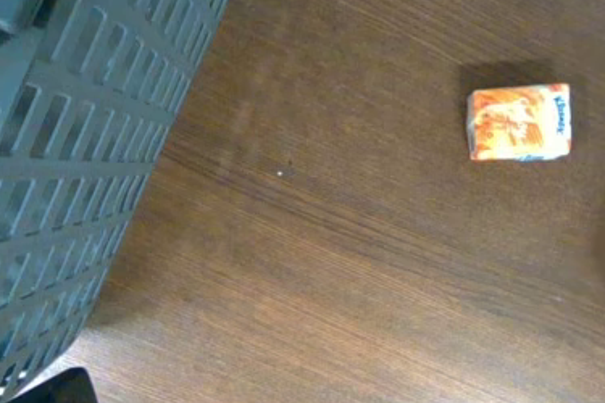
Identify the direction, left or right, in which the orange pack at (x=517, y=124) must move to be horizontally centred in the picture.
Options: left | right
left

Does the orange pack at (x=517, y=124) have a width smaller than 4 inches?
Options: Yes | No
Yes

